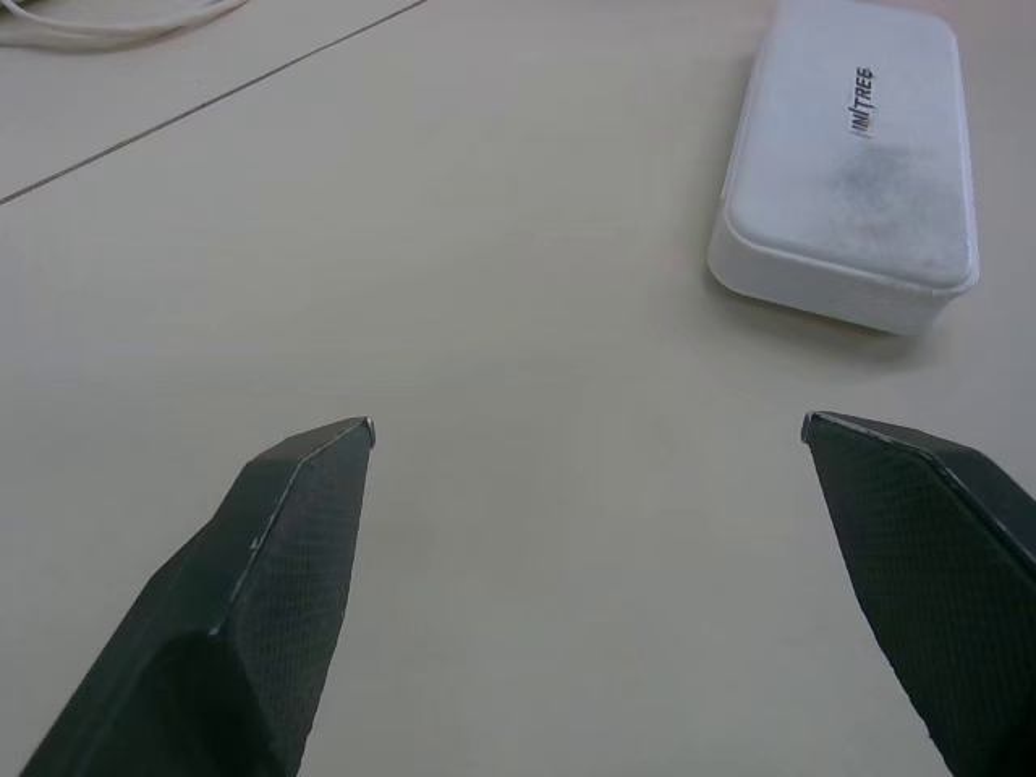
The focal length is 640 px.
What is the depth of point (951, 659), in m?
0.067
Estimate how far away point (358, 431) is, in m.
0.095
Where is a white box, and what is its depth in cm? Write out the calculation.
Pixel: (850, 159)
Edges: (737, 132), (972, 189)
Size in pixels = sqrt((972 - 737)**2 + (189 - 132)**2) = 242 px
Actual size ~ 7.8 cm
Depth = focal length * actual size / size in pixels = 640 * 7.8 / 242 = 20.6 cm
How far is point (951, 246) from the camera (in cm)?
19.4
